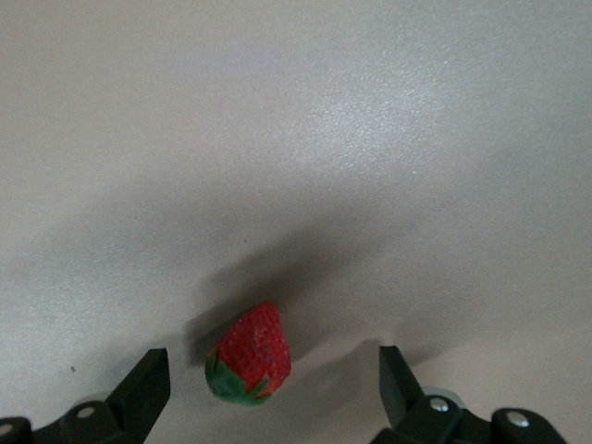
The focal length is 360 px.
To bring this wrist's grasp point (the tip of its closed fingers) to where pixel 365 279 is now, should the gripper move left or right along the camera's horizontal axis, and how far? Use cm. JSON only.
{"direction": "right", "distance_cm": 3.9}

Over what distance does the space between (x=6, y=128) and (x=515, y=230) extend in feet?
0.709

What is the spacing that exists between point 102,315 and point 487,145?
0.179m

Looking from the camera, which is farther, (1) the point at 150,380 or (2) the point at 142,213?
(2) the point at 142,213

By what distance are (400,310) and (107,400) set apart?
0.373 ft

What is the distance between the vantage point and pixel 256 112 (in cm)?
14.5

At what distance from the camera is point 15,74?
0.477 ft

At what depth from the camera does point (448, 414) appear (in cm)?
9.9

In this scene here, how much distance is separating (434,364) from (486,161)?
0.089m

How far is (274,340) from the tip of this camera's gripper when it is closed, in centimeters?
2.9

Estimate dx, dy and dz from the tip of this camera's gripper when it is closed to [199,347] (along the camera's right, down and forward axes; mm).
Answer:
(-33, -5, -6)

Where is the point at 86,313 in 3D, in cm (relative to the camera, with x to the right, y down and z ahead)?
(-9.4, 4.0, 15.7)

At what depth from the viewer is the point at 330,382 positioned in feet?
0.517

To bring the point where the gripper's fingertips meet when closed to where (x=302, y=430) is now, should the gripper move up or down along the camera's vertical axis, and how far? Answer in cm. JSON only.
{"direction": "down", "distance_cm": 3.4}

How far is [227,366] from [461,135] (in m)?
0.128

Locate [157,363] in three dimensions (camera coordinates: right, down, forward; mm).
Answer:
(-54, 54, 137)

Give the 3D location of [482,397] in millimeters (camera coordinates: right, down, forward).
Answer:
(81, 77, 156)

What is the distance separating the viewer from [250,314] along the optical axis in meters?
0.146

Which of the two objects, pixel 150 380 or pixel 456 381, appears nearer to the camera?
pixel 150 380

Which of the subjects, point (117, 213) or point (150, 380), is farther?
point (117, 213)

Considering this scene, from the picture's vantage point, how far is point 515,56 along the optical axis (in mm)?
139

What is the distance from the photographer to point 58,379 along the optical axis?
0.529 ft

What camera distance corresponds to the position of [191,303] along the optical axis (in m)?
0.155

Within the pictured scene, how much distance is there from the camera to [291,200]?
0.148 m
